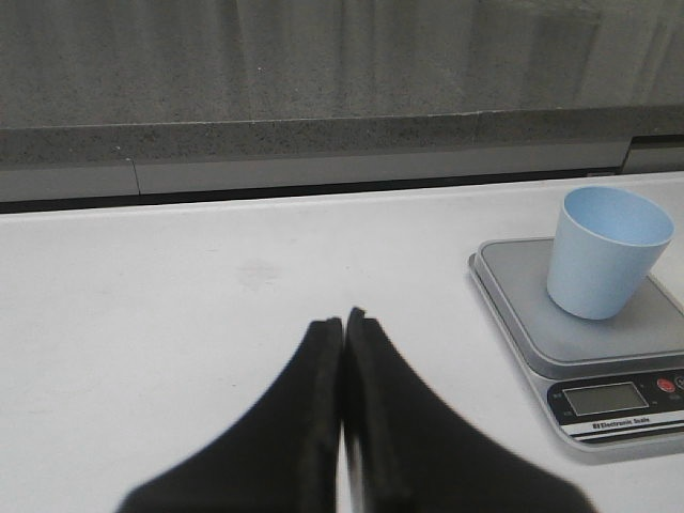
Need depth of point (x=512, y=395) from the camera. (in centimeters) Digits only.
38.9
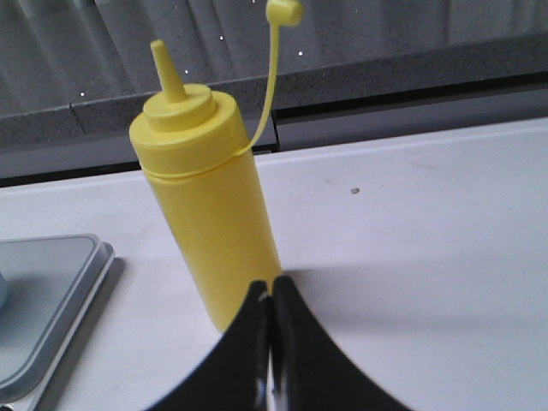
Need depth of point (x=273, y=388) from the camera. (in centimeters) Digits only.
9.4
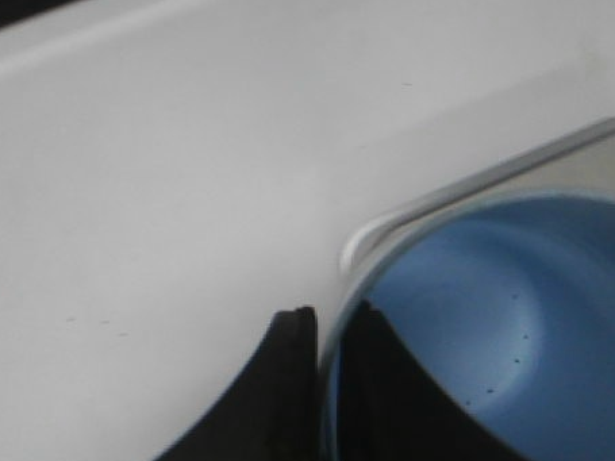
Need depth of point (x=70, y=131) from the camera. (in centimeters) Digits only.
29.3
